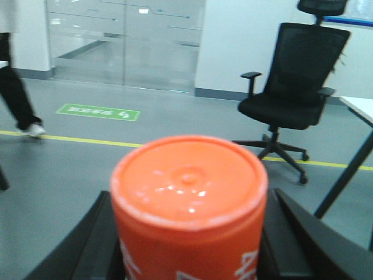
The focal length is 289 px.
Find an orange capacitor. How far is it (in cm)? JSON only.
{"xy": [189, 203], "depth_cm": 7.4}
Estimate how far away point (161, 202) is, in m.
0.07
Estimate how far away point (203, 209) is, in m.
0.07
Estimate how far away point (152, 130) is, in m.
2.46
